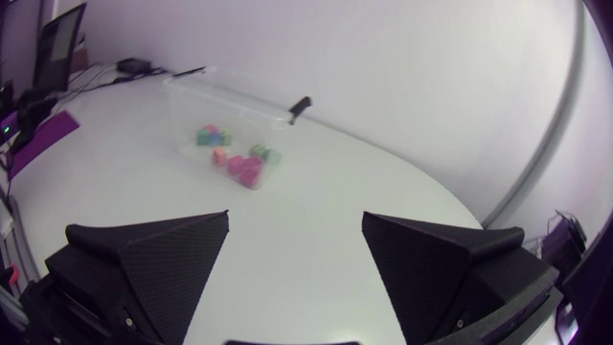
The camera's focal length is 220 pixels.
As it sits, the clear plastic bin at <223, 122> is 18 cm tall.
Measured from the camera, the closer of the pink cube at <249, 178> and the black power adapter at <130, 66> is the pink cube.
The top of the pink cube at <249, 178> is 5 cm above the tabletop.
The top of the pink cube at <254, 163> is 8 cm above the tabletop.
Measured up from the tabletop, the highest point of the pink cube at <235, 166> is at 6 cm.
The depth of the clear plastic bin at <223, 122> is 37 cm.
